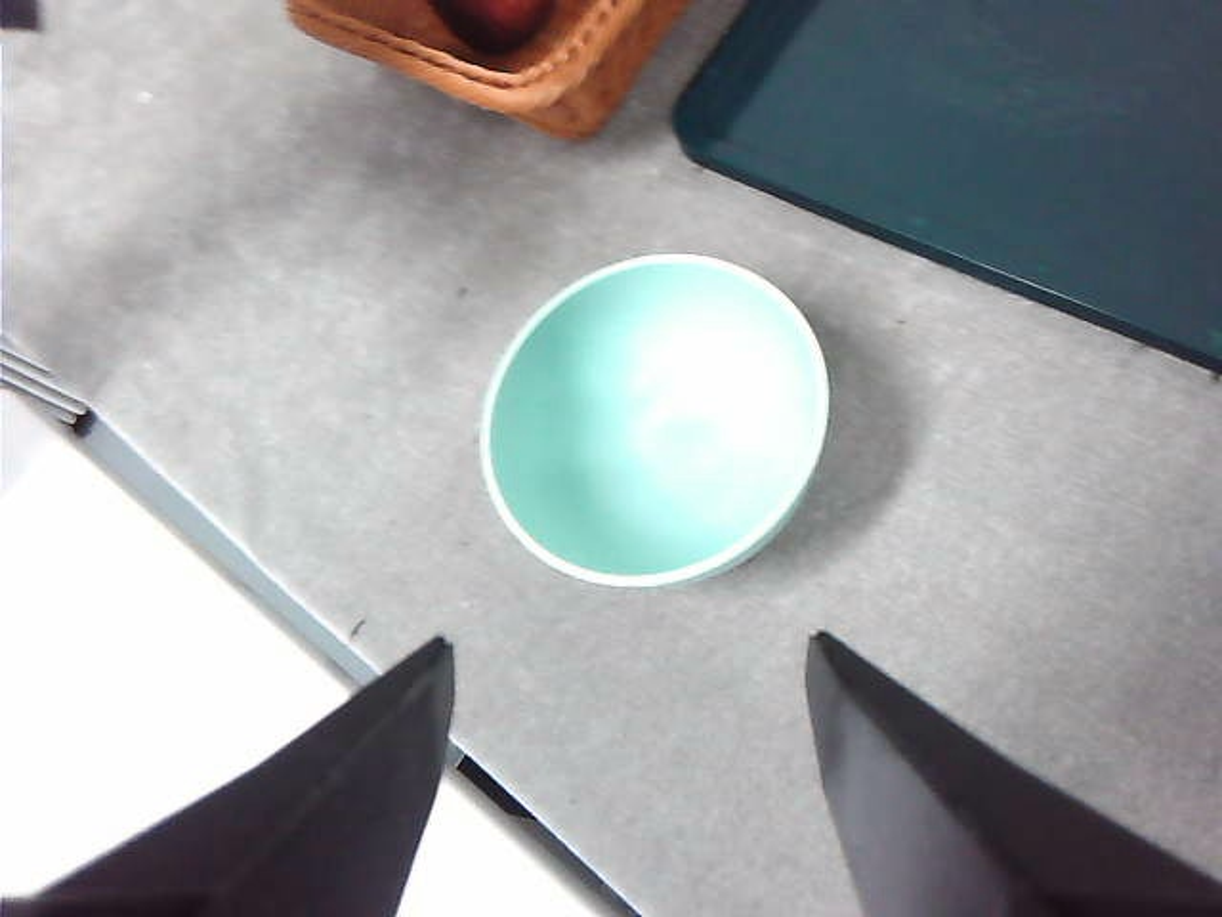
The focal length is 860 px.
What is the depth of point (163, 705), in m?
0.370
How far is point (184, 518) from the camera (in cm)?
40.7
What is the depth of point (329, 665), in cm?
35.4
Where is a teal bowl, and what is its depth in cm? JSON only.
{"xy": [652, 438], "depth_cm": 34.6}
